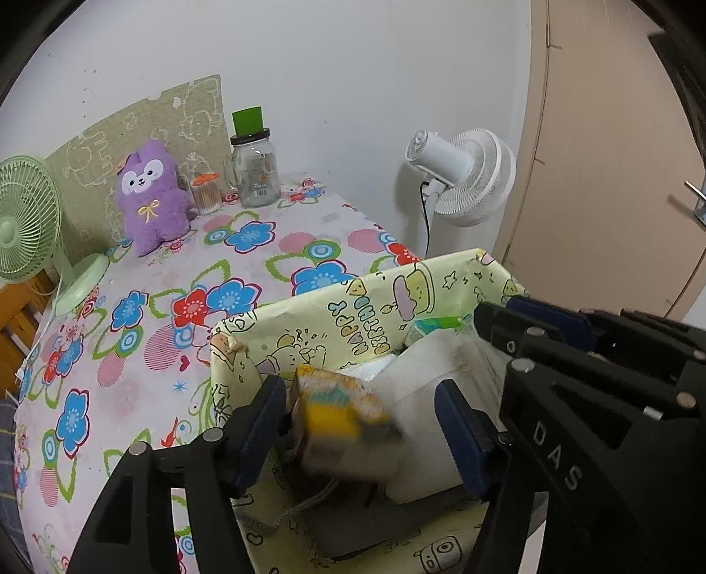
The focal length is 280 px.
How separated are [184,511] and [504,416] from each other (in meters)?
0.236

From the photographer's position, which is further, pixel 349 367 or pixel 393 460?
pixel 349 367

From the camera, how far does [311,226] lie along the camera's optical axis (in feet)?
1.382

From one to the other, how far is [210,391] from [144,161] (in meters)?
0.465

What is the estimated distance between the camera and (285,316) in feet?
0.517

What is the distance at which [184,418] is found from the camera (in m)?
0.196

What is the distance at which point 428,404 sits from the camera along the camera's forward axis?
12.7cm

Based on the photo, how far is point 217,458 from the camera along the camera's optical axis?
0.204 ft

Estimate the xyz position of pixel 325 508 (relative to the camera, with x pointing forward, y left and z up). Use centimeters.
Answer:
(13.9, 1.9, -14.4)

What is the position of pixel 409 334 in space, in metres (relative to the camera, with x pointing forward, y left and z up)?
(0.206, -0.043, -0.036)

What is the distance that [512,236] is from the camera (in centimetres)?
111.4

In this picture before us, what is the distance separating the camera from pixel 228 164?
1.749ft

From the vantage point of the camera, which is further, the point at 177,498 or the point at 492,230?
the point at 492,230

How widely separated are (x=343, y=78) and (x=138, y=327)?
65.5 cm

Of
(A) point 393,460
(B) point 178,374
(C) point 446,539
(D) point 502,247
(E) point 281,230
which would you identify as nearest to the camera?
(C) point 446,539

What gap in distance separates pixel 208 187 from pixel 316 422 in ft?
1.696

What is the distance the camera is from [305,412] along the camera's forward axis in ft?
0.381
